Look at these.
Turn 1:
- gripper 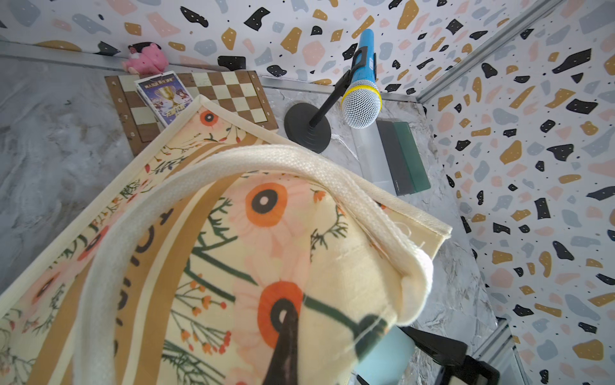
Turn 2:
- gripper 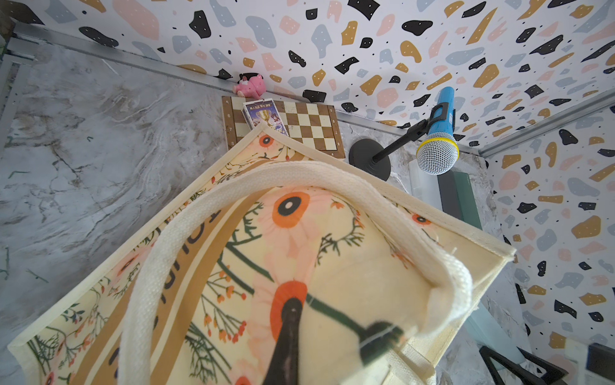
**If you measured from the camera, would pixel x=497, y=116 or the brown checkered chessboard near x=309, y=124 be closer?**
brown checkered chessboard near x=309, y=124

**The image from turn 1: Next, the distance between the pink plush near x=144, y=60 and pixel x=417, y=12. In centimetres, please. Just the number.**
53

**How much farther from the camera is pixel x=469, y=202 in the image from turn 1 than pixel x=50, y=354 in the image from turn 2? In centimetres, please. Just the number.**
53

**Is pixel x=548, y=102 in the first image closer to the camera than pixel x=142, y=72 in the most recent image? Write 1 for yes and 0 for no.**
0

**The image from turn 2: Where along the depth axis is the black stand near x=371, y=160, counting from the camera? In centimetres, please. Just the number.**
51

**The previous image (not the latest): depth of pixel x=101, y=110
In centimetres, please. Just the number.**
32

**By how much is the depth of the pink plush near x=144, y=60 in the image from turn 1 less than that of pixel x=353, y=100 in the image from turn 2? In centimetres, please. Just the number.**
18

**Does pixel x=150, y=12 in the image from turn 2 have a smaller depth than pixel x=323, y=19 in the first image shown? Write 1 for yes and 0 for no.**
1

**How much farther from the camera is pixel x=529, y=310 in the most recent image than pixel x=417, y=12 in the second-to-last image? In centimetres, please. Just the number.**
20

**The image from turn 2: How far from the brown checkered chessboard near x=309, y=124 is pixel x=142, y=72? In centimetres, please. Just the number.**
30

